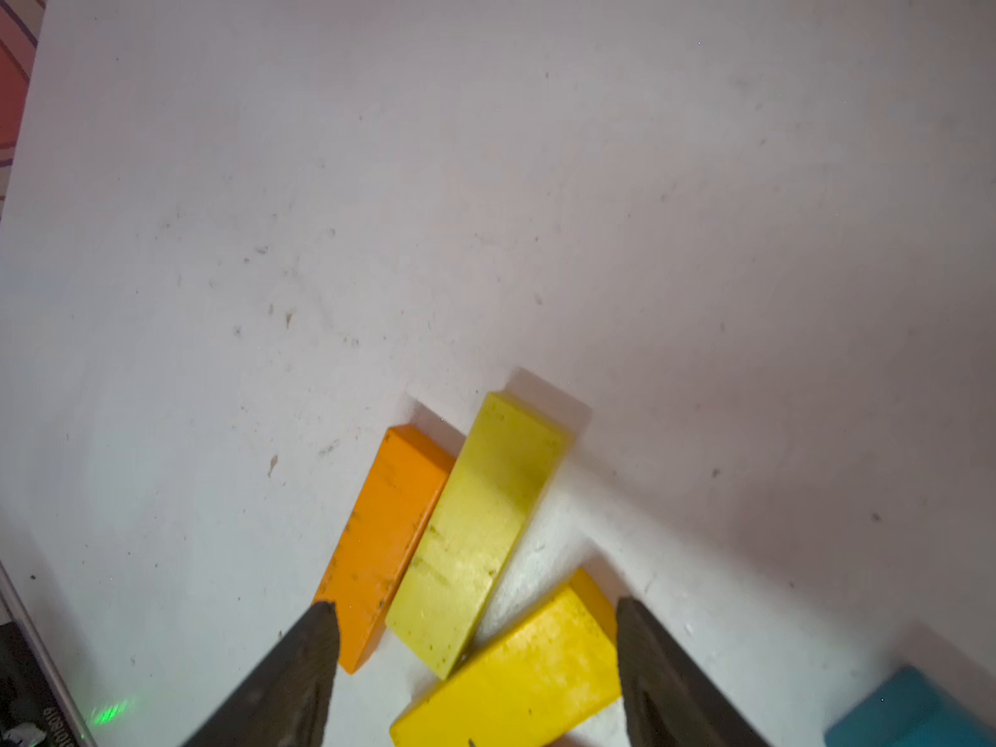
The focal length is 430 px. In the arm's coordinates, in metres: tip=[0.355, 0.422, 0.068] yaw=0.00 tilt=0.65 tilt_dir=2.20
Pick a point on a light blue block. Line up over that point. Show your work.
Light blue block: pixel (902, 720)
Going straight down, the gripper lands at: (557, 548)
Error right in the picture ≈ 0.085 m
Error up in the picture ≈ -0.020 m
Picture right, in the arm's axes = (cos(yaw), sin(yaw)) = (cos(0.00), sin(0.00)) = (1.000, 0.000)
Picture up, in the arm's axes = (-sin(yaw), cos(yaw)) = (0.000, 1.000)
Move = error right × picture right + error up × picture up = 0.085 × (1.000, 0.000) + (-0.020) × (0.000, 1.000) = (0.085, -0.020) m
Target = tip + move = (0.355, 0.422) + (0.085, -0.020) = (0.440, 0.402) m
Distance to move = √(0.085² + (-0.020)²) = 0.087 m
Lined up before the move (within 0.02 m)? 0.087 ≥ 0.02, so no
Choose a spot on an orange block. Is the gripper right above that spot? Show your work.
Orange block: pixel (383, 541)
Going straight down, the gripper lands at: (557, 548)
Error right in the picture ≈ -0.061 m
Error up in the picture ≈ -0.001 m
Picture right, in the arm's axes = (cos(yaw), sin(yaw)) = (cos(0.00), sin(0.00)) = (1.000, 0.000)
Picture up, in the arm's axes = (-sin(yaw), cos(yaw)) = (0.000, 1.000)
Move = error right × picture right + error up × picture up = -0.061 × (1.000, 0.000) + (-0.001) × (0.000, 1.000) = (-0.061, -0.001) m
Target = tip + move = (0.355, 0.422) + (-0.061, -0.001) = (0.294, 0.421) m
Distance to move = √((-0.061)² + (-0.001)²) = 0.061 m
Lined up (within 0.02 m)? 0.061 ≥ 0.02, so no
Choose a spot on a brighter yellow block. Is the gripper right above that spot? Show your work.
Brighter yellow block: pixel (518, 681)
Going straight down, the gripper lands at: (557, 548)
Error right in the picture ≈ -0.008 m
Error up in the picture ≈ -0.036 m
Picture right, in the arm's axes = (cos(yaw), sin(yaw)) = (cos(0.00), sin(0.00)) = (1.000, 0.000)
Picture up, in the arm's axes = (-sin(yaw), cos(yaw)) = (0.000, 1.000)
Move = error right × picture right + error up × picture up = -0.008 × (1.000, 0.000) + (-0.036) × (0.000, 1.000) = (-0.008, -0.036) m
Target = tip + move = (0.355, 0.422) + (-0.008, -0.036) = (0.347, 0.386) m
Distance to move = √((-0.008)² + (-0.036)²) = 0.037 m
Lined up (within 0.02 m)? 0.037 ≥ 0.02, so no
